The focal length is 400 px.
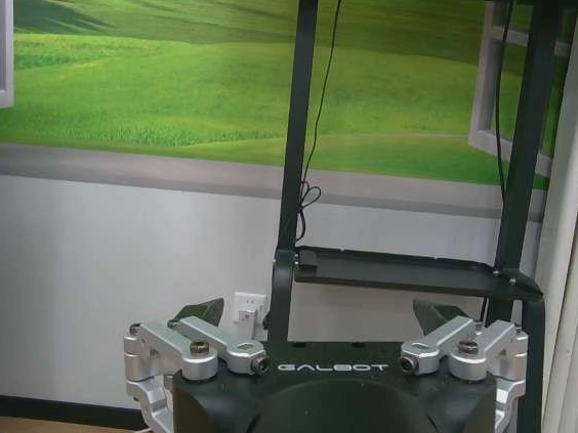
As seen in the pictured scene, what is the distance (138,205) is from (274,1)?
2.031 ft

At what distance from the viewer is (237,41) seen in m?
0.991

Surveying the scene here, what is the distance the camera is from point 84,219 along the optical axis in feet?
3.528

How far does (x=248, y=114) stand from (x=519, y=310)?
86.4 centimetres

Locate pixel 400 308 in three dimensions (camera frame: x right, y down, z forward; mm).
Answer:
(296, 246, 1060)

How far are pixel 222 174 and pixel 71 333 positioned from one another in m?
0.619

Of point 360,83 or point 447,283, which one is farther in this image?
point 360,83

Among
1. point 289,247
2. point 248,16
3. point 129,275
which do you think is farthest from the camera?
point 129,275

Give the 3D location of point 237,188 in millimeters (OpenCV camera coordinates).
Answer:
(-134, -71, 1041)

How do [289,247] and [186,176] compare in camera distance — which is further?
[186,176]

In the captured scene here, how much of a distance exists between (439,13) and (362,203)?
496mm

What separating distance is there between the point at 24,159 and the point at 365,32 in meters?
0.936

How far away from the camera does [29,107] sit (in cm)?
104.3

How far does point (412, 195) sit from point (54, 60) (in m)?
0.972

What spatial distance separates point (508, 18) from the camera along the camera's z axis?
2.912 ft

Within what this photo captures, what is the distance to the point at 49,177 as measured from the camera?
1065 millimetres

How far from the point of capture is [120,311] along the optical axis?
1105mm

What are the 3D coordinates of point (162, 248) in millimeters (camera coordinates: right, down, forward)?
(-336, 85, 1073)

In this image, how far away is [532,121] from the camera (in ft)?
2.833

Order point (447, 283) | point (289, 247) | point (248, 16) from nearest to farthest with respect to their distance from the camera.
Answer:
point (447, 283)
point (289, 247)
point (248, 16)

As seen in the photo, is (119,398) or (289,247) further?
(119,398)

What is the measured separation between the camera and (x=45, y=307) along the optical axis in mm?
1116

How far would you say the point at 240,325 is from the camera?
41.42 inches
